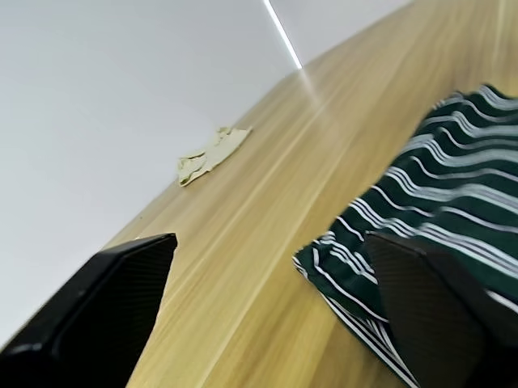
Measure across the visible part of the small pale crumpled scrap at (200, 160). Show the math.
Physical span ≈ 22.1 cm
Endpoints: (177, 178), (242, 129)
Apparent span = √((242 - 177)² + (178 - 129)²) = 81 px
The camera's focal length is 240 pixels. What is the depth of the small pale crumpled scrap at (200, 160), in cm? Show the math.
Distance from the camera = focal length × physical span / apparent span = 240 × 22.1 / 81 = 65.5 cm
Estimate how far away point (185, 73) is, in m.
0.688
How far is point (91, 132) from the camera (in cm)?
56.7
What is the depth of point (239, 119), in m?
0.802
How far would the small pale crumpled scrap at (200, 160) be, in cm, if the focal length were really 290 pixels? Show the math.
Distance from the camera = focal length × physical span / apparent span = 290 × 22.1 / 81 = 79.1 cm
